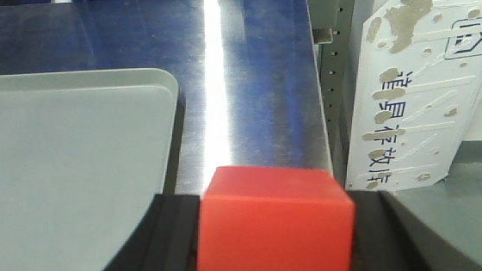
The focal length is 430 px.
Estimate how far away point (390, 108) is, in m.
0.988
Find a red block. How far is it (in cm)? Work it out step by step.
Position in the image: (276, 224)
Edge pixels: (199, 245), (350, 251)
Span in the image = √((350 - 199)² + (251 - 245)²) = 151 px
Real span ≈ 3.0 cm
Distance from the camera = focal length · real span / span in the image = 430 · 3.0 / 151 = 8.5 cm
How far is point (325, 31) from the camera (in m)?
0.608
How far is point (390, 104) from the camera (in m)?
0.979
